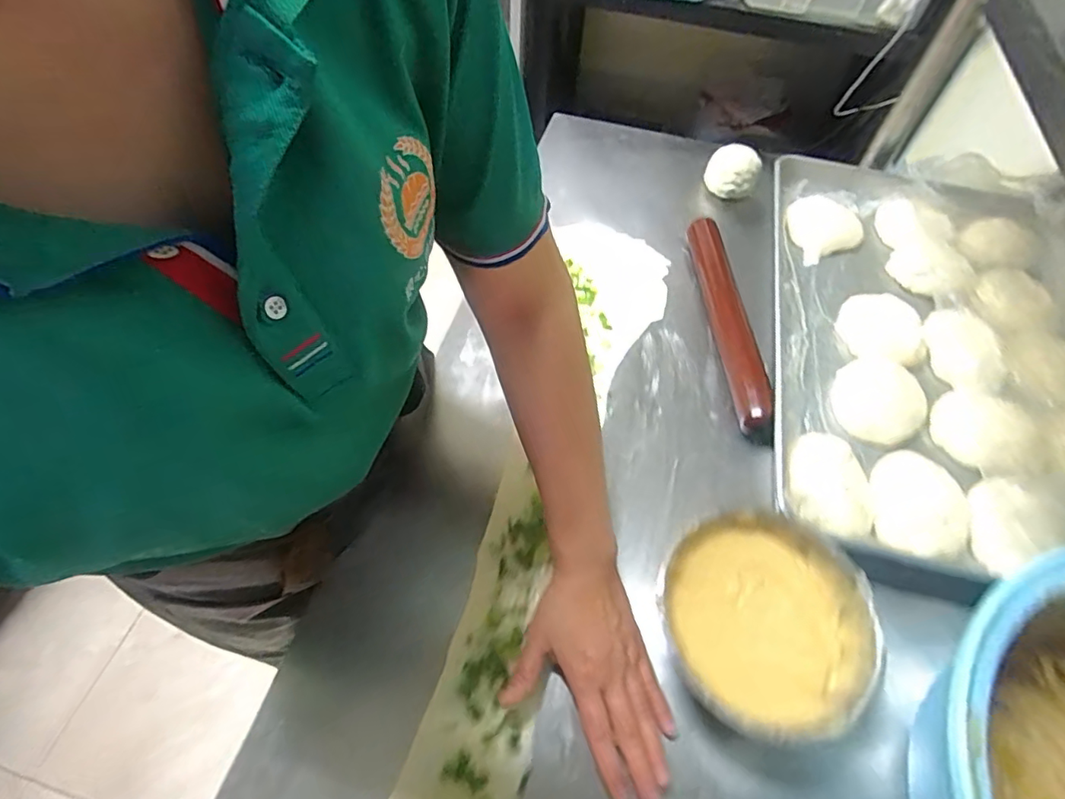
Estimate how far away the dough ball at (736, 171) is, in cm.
79.4
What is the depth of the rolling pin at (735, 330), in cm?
63.9
